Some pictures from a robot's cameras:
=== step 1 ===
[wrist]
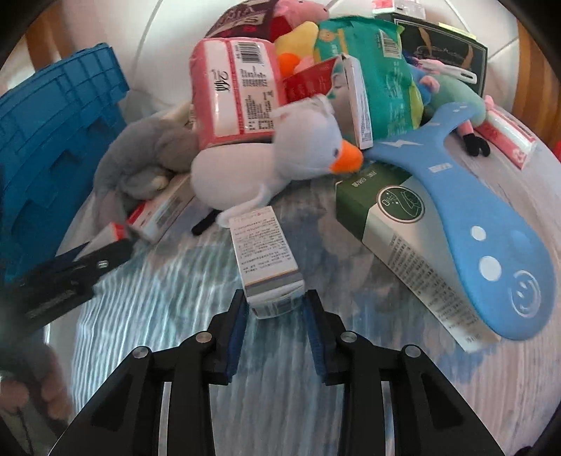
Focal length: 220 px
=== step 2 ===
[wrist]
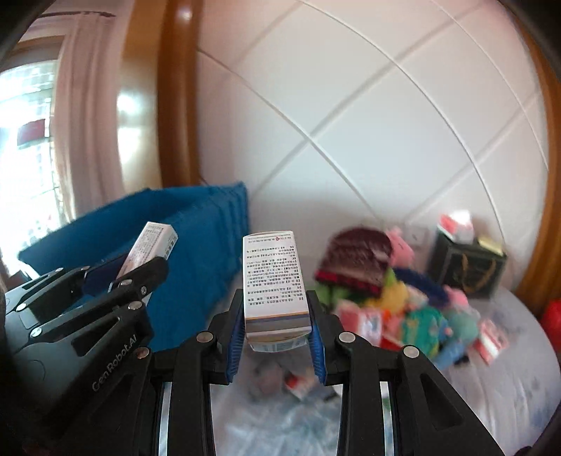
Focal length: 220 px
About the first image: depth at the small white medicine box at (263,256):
118 millimetres
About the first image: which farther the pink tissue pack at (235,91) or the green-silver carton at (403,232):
the pink tissue pack
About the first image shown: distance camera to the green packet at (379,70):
141 millimetres
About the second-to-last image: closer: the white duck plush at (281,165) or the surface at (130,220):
the white duck plush at (281,165)
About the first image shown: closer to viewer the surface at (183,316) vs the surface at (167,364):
the surface at (167,364)
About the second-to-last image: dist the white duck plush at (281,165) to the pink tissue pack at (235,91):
87 millimetres
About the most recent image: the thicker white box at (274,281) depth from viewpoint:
105 millimetres
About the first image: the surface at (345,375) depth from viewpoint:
66 millimetres
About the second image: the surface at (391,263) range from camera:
424 millimetres
